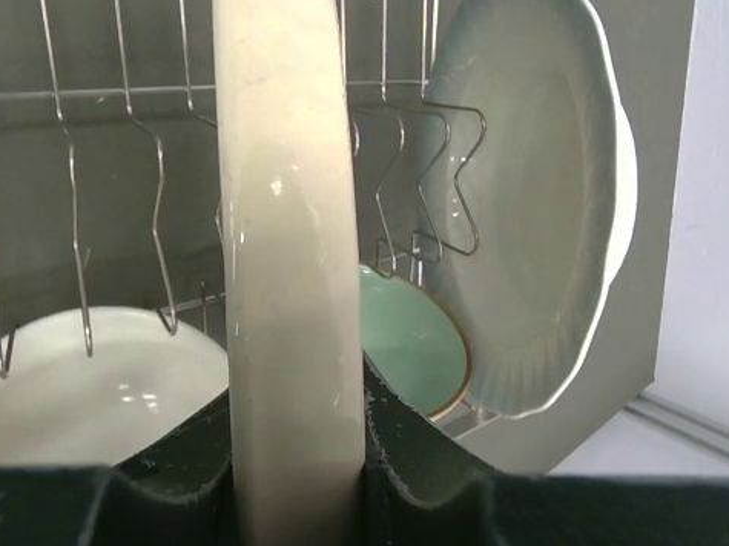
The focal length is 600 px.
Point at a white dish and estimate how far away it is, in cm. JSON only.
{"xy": [286, 160], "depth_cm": 7.5}
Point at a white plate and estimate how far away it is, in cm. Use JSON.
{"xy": [548, 186], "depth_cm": 26.4}
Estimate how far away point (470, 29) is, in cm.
30.6
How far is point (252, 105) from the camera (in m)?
0.07
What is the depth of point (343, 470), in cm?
7.5
